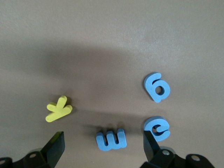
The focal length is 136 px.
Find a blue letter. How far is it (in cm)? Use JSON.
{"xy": [111, 139], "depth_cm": 17.0}
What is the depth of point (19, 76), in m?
0.158
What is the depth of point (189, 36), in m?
0.148
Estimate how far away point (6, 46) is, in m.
0.150
